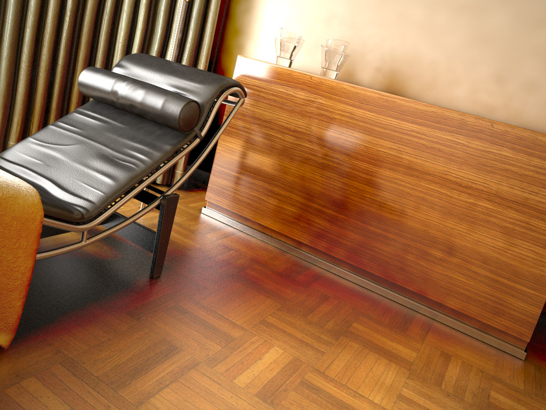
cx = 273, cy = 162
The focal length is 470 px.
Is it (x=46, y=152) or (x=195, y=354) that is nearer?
(x=195, y=354)

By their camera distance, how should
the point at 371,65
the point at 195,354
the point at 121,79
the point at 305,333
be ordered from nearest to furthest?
the point at 195,354, the point at 305,333, the point at 121,79, the point at 371,65

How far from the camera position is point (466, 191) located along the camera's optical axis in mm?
1972

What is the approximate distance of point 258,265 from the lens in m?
2.18

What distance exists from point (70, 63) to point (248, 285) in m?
1.73

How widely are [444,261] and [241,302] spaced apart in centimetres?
90

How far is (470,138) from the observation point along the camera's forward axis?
1953 mm

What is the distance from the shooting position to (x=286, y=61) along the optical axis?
2477 mm

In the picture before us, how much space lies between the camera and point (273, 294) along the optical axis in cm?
193

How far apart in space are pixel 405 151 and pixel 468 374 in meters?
0.91

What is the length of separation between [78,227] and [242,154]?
1.16 metres

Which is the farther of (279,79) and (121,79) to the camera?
(279,79)

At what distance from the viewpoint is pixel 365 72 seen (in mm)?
2595

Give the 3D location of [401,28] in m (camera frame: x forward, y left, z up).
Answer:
(2.49, -0.68, 0.71)

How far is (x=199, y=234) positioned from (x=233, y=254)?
0.24 metres

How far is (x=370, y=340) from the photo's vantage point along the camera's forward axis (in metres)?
1.77

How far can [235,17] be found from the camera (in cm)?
297

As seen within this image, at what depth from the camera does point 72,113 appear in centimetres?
194

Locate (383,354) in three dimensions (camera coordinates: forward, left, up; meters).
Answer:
(1.71, -0.40, -0.69)

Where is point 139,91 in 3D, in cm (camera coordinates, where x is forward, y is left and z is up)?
(180, 51, 27)

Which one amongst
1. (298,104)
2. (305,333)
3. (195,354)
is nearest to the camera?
(195,354)

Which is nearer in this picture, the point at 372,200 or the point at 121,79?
the point at 121,79

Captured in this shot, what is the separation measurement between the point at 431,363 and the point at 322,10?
1.89 m
